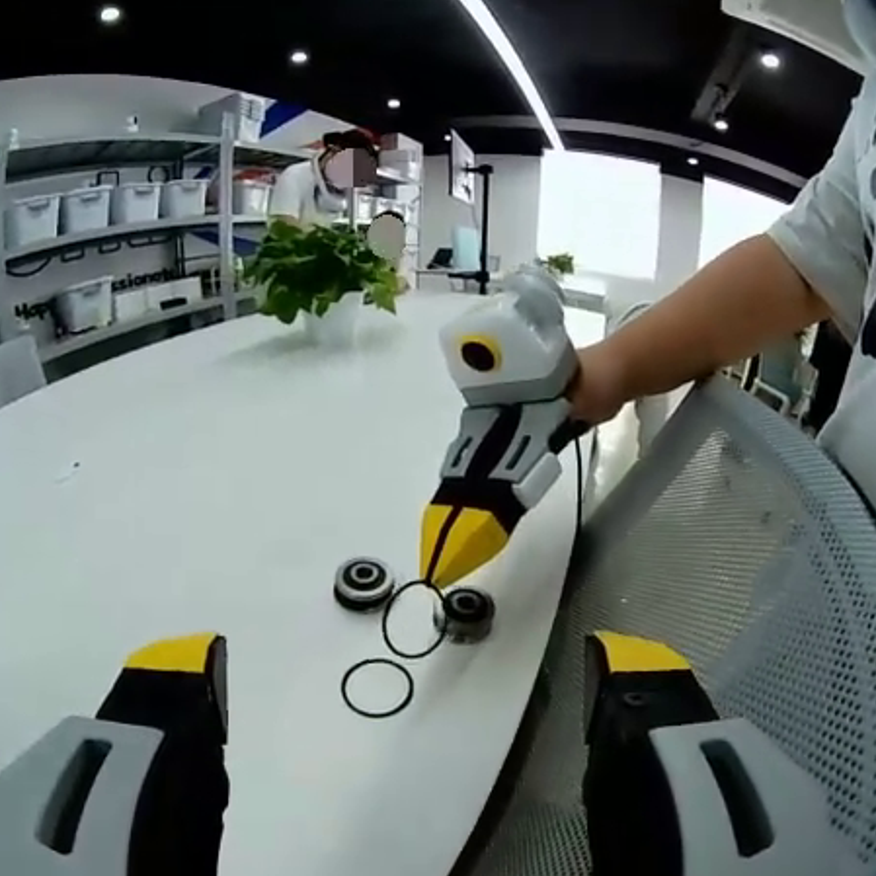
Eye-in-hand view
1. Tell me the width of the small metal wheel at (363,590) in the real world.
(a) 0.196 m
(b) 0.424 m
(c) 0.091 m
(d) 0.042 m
(d) 0.042 m
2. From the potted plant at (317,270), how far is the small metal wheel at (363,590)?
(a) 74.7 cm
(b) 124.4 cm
(a) 74.7 cm
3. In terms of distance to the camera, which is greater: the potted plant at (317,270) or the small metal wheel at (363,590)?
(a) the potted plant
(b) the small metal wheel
(a) the potted plant
